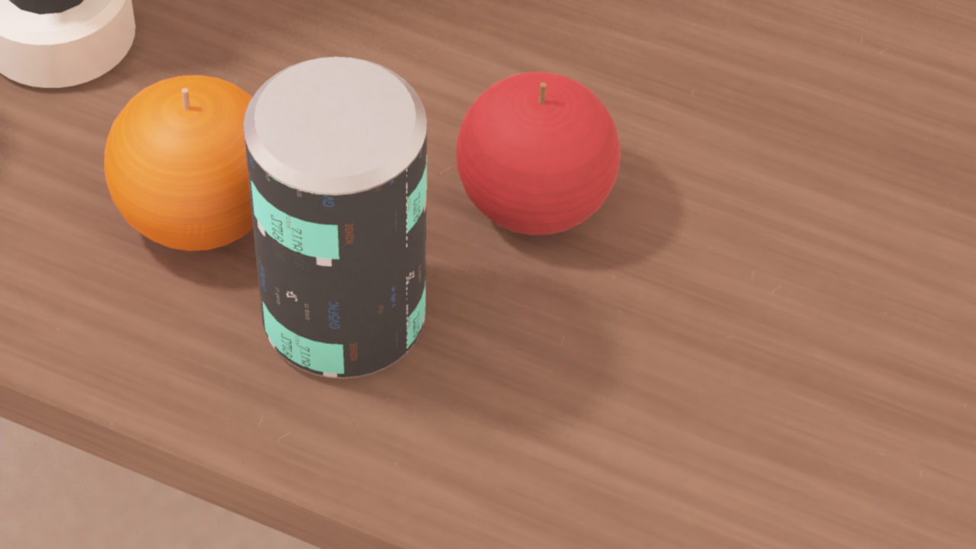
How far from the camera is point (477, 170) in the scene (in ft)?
2.719

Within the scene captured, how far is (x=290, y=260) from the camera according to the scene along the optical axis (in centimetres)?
75.9

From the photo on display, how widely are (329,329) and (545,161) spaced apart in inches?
4.39

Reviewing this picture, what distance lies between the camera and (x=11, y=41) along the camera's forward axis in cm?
88.2

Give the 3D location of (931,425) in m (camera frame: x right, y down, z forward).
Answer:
(0.175, 0.060, 0.811)

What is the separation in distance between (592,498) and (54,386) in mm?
216

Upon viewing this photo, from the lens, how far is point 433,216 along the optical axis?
34.20 inches

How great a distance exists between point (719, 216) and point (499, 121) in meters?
0.112

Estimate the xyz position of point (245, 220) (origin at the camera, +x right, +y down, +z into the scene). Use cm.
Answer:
(-9.8, -2.2, 82.5)

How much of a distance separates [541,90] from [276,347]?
0.147 metres

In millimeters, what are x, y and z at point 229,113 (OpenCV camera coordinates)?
(-103, -64, 815)

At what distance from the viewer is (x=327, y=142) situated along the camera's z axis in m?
0.730

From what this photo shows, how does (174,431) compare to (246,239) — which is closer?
(174,431)

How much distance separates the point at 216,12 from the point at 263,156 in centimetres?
22.9

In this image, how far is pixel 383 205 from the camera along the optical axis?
73.5 cm

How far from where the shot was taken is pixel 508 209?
2.721 ft

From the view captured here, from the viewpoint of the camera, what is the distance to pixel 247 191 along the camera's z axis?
81.6cm

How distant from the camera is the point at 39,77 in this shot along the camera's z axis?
89.6 cm

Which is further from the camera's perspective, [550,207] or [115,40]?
[115,40]

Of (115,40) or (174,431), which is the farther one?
(115,40)

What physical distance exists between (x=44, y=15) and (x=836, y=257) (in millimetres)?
354
